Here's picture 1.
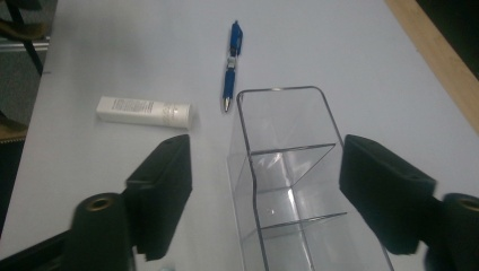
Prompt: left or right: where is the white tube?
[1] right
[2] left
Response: [2]

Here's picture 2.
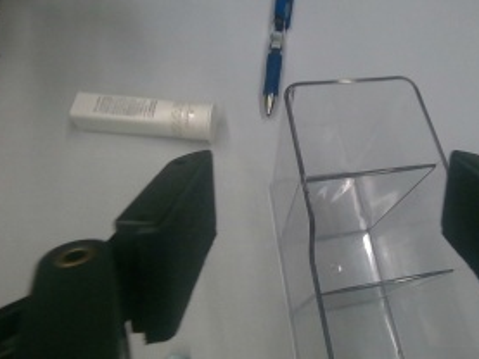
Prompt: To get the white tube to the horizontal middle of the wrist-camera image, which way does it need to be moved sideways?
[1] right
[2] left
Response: [1]

